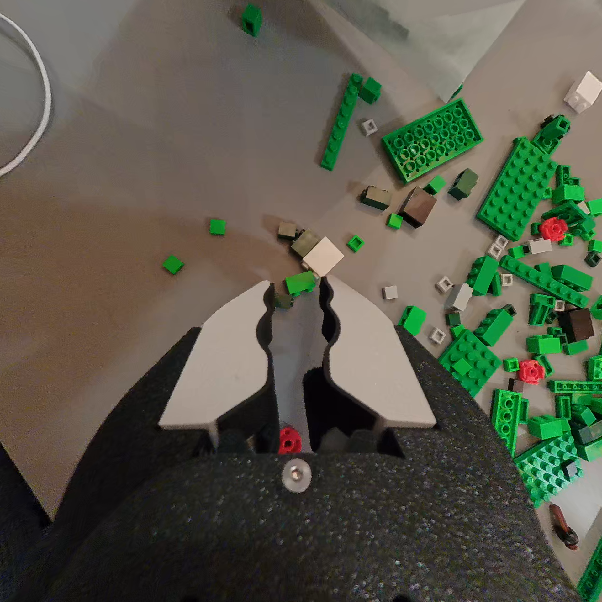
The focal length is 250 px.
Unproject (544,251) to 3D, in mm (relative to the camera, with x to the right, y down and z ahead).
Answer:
(162, -33, 168)

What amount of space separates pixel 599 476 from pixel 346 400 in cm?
24.0

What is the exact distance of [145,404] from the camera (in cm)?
6.7

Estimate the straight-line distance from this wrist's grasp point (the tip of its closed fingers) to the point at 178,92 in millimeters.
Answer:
132

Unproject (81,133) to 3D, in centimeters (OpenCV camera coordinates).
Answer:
(-12.0, -9.2, 13.9)

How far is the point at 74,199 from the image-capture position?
0.448 ft

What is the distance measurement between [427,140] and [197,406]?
195mm

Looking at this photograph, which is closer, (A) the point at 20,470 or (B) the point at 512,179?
(A) the point at 20,470

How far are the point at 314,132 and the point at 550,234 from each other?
0.563 feet

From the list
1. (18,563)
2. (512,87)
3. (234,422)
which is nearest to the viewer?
(234,422)

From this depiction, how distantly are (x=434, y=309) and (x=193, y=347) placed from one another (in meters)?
0.147

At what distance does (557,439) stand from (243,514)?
8.75 inches

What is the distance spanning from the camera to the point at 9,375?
0.129m

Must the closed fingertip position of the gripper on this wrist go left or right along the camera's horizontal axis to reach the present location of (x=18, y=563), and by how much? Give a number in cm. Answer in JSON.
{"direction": "left", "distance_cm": 16.7}

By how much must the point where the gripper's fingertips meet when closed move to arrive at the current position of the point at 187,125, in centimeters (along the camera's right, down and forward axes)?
(-6.5, -9.3, 0.3)

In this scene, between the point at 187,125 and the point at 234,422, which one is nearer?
the point at 234,422

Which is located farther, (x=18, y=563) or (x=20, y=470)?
(x=18, y=563)

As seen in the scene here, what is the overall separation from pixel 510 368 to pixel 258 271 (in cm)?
17.4

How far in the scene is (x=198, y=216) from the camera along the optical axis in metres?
0.146

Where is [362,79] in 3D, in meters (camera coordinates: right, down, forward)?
(0.039, -0.140, 0.160)

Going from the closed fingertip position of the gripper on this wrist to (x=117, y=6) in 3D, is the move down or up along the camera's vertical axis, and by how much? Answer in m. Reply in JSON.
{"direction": "up", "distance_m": 0.158}

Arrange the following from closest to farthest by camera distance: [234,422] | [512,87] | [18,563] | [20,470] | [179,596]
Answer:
[179,596] < [234,422] < [20,470] < [18,563] < [512,87]

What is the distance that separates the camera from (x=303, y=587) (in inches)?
1.48

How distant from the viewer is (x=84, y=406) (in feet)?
0.436

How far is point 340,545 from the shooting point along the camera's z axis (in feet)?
0.135

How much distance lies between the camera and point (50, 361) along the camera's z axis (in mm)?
132

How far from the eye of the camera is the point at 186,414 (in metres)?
0.065
